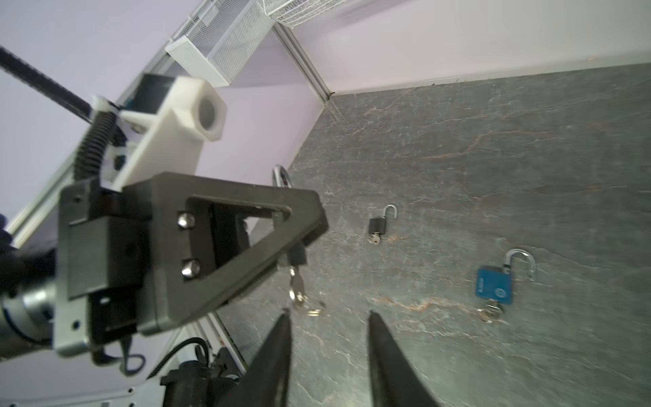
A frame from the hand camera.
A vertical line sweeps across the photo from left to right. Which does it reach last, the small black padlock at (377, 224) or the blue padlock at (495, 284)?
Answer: the blue padlock
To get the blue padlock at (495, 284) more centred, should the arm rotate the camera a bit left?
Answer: no
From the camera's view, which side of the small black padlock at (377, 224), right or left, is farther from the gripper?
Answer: right
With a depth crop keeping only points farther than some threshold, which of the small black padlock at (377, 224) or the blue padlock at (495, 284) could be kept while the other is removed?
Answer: the small black padlock
